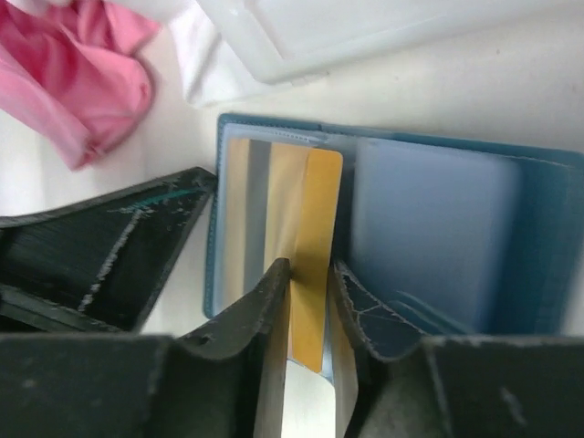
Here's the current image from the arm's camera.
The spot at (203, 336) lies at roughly 77 mm from the camera.
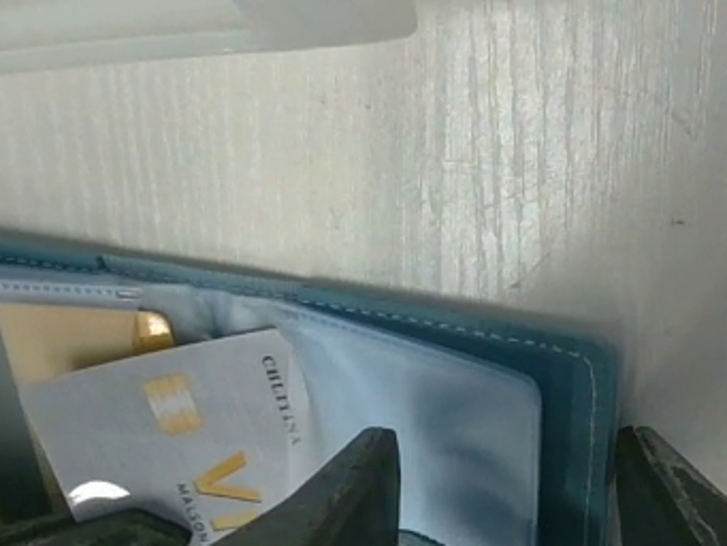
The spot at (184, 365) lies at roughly 172 mm from the camera.
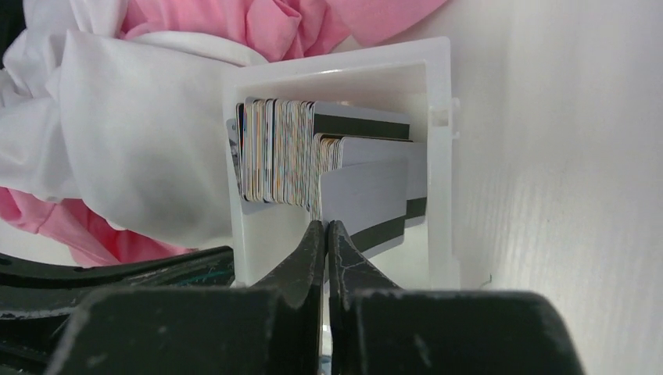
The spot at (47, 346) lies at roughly 139 mm from the camera.
